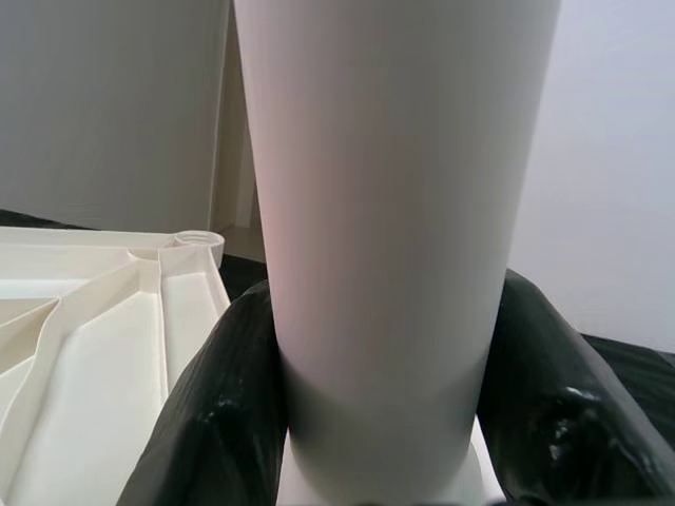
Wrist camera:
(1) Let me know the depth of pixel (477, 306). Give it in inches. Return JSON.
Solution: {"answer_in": 2.4}
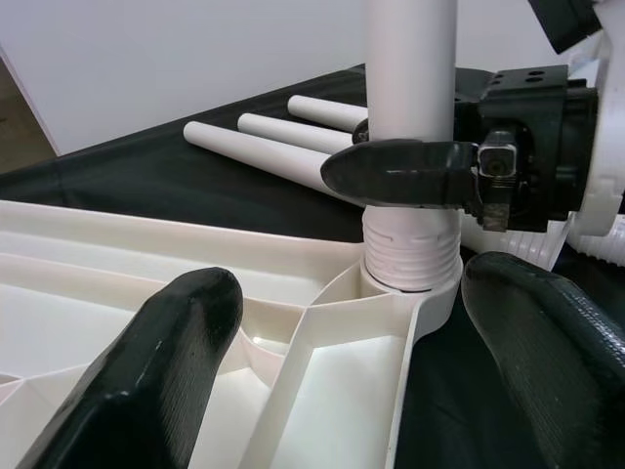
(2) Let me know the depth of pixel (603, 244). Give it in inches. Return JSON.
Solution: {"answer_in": 9.7}
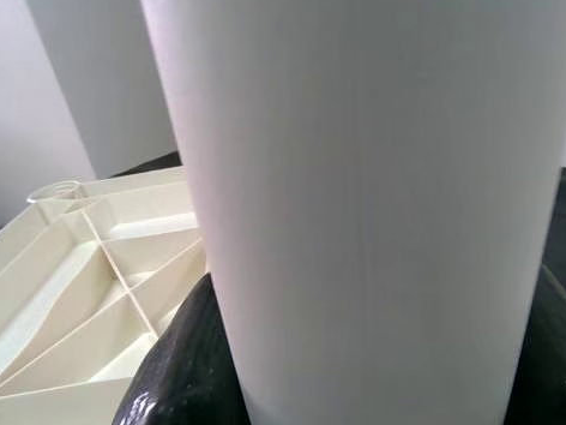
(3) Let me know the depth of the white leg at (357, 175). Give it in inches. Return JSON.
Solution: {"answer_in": 2.1}
